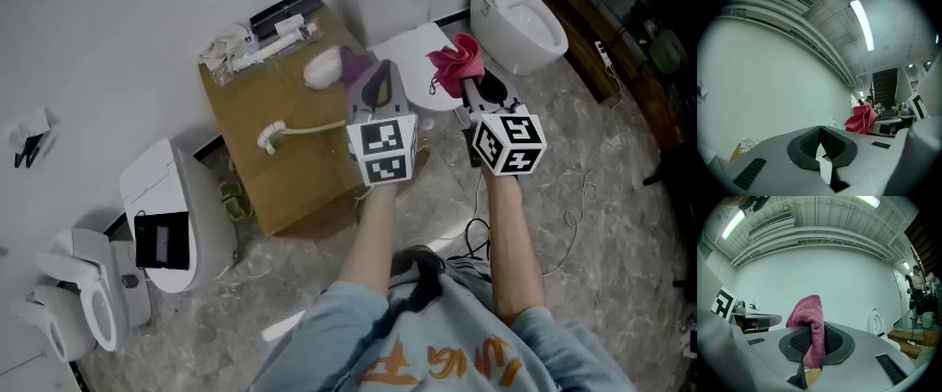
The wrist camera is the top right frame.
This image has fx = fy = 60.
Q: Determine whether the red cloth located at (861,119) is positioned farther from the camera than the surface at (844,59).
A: No
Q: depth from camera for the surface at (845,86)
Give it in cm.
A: Around 283.2 centimetres
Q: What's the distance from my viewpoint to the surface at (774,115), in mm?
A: Around 598 millimetres
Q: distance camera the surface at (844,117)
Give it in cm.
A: Around 214.7 centimetres
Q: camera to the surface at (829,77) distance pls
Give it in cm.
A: Around 174.7 centimetres
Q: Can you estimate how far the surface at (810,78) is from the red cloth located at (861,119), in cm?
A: Around 115.0 centimetres
